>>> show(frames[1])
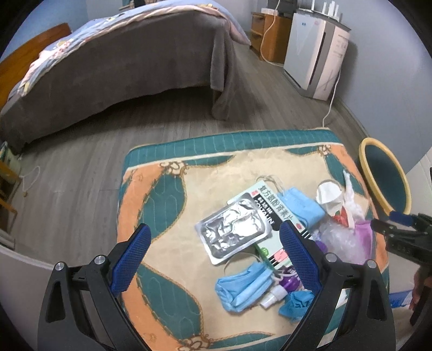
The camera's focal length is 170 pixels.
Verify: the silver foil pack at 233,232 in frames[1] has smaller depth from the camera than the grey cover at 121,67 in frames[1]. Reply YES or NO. YES.
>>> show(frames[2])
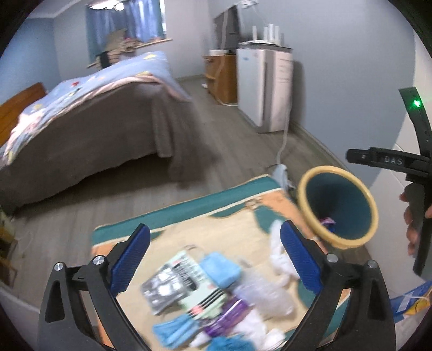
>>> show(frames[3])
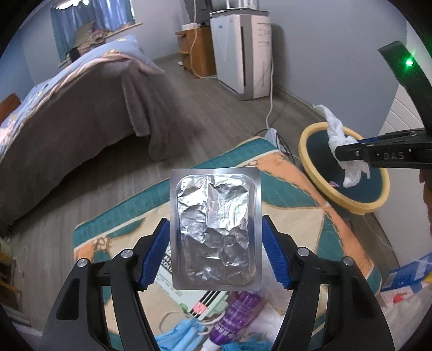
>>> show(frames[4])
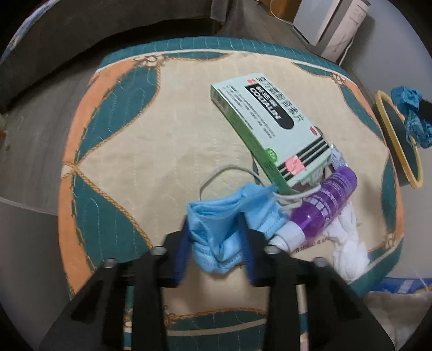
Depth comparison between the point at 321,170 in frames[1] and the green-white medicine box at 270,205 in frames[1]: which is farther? The point at 321,170 in frames[1].
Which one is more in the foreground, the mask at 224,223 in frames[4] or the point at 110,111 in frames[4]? The mask at 224,223 in frames[4].
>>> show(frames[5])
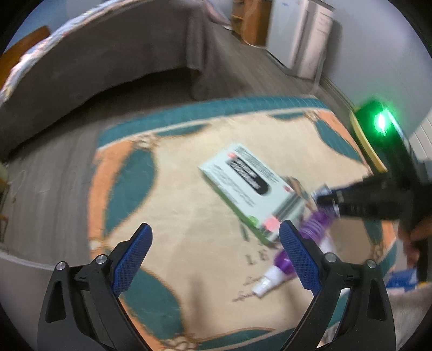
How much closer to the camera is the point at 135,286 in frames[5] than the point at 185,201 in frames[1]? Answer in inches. 4.4 inches.
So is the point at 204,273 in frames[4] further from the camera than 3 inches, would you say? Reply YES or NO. YES.
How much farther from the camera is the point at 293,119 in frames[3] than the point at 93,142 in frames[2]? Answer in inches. 8.2 inches.
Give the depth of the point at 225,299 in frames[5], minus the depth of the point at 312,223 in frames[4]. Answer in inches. 1.6 inches.
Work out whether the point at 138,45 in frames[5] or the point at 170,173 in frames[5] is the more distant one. The point at 138,45 in frames[5].
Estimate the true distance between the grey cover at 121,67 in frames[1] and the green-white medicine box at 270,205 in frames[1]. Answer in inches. 28.7 inches.
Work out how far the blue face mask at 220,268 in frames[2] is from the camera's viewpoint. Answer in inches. 10.3 inches.
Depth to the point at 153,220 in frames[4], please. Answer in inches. 5.0 inches.
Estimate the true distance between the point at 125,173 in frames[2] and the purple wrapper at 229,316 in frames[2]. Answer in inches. 35.2 inches.
